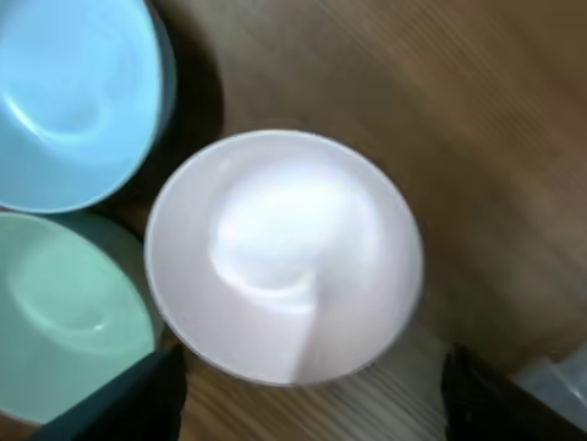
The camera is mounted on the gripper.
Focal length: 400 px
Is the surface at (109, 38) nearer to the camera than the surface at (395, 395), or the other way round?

the surface at (109, 38)

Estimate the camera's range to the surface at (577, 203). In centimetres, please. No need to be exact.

approx. 19 centimeters

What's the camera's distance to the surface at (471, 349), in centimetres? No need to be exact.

approx. 22 centimeters

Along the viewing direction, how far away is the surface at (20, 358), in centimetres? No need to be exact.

approx. 24 centimeters

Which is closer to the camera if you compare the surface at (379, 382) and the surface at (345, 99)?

the surface at (345, 99)

